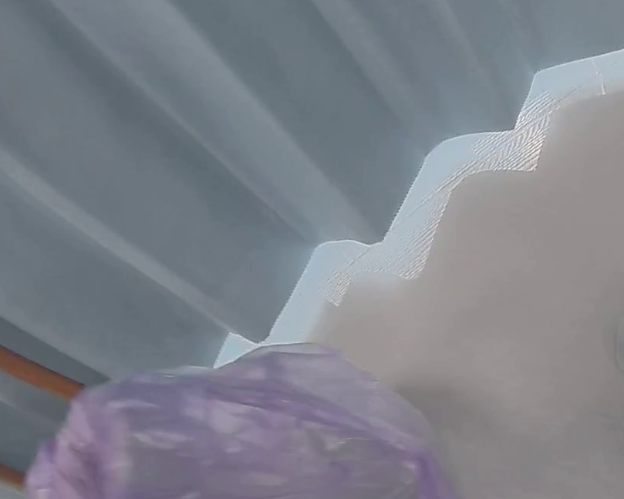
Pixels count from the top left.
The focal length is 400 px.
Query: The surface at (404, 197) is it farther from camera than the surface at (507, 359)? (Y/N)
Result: Y
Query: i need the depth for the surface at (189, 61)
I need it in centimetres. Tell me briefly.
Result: 39.3 cm or so.
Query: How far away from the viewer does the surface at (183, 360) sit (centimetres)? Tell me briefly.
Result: Its depth is about 59.5 cm.
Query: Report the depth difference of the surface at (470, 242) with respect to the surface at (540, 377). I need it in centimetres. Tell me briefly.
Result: The surface at (470, 242) is 13.6 cm farther back.
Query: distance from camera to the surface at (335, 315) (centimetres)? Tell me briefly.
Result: The depth is 48.2 cm.
